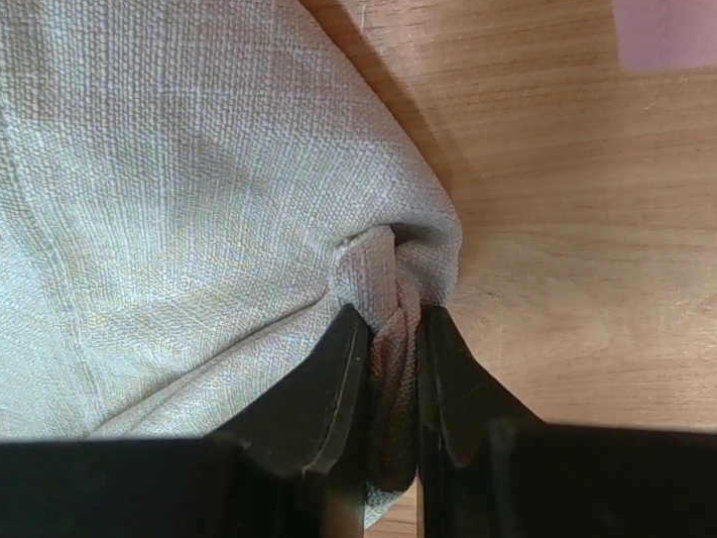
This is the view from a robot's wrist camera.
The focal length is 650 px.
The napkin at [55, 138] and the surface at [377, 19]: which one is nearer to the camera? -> surface at [377, 19]
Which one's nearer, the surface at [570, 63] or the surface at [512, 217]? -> surface at [570, 63]
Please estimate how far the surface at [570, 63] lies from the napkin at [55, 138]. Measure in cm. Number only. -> 11.2
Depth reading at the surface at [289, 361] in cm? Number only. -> 17.5
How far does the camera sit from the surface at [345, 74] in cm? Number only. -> 12.2
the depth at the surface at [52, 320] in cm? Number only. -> 20.2
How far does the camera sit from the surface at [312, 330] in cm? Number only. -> 16.5
